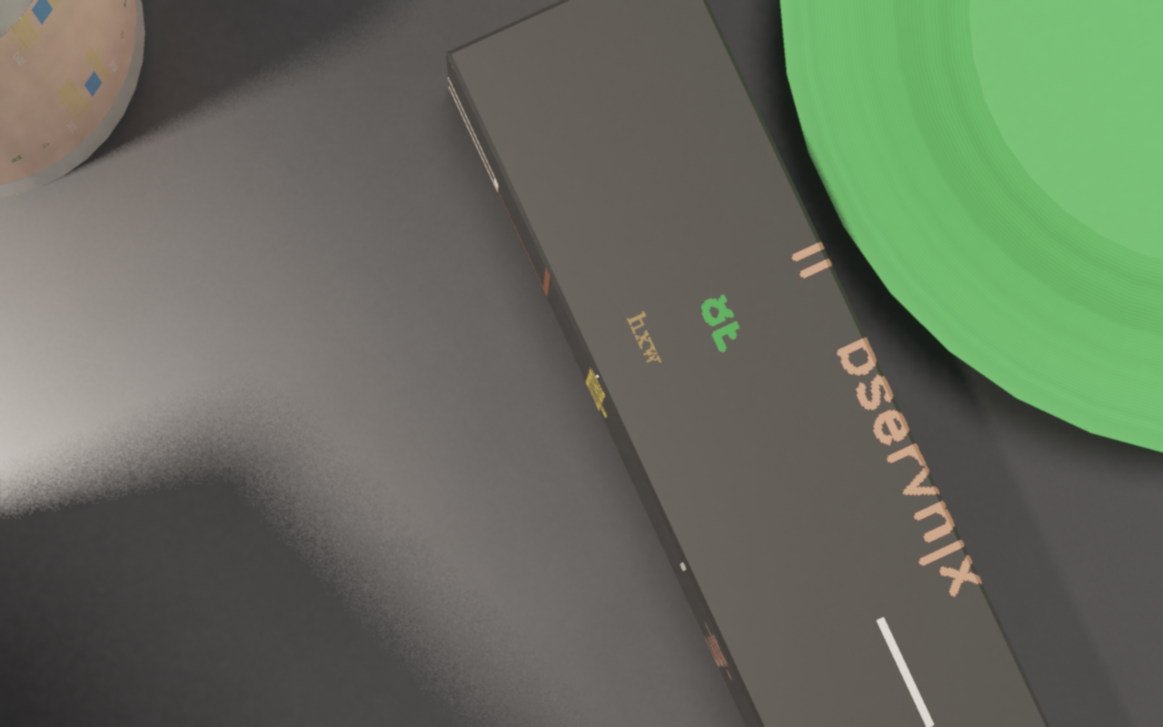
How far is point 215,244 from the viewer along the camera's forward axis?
63.6 centimetres

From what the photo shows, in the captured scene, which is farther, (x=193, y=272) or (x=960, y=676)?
(x=193, y=272)

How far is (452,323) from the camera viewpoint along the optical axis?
63.6 cm

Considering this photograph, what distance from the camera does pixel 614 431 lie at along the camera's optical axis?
61.7cm

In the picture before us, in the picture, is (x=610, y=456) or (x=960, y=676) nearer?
(x=960, y=676)

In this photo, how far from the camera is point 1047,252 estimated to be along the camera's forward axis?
631 millimetres

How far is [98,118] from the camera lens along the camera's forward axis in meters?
0.62

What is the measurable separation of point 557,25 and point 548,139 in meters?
0.02

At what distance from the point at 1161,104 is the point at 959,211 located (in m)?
0.05

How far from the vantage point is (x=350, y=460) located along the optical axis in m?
0.63

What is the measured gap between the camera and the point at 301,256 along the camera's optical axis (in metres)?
0.64

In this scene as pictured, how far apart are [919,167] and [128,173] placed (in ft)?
0.48

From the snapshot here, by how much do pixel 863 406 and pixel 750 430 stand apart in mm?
20

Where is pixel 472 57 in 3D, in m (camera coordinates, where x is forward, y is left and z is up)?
(0.602, 0.019, 0.054)

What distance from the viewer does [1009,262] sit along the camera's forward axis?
0.63 metres

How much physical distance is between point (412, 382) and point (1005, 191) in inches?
4.57

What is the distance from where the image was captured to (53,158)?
0.62 meters

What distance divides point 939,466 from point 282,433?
123 mm

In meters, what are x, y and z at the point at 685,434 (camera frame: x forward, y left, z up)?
(0.597, -0.018, -0.013)

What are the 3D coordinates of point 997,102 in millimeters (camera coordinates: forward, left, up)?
(638, -78, 49)

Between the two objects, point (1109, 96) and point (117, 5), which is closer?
point (117, 5)
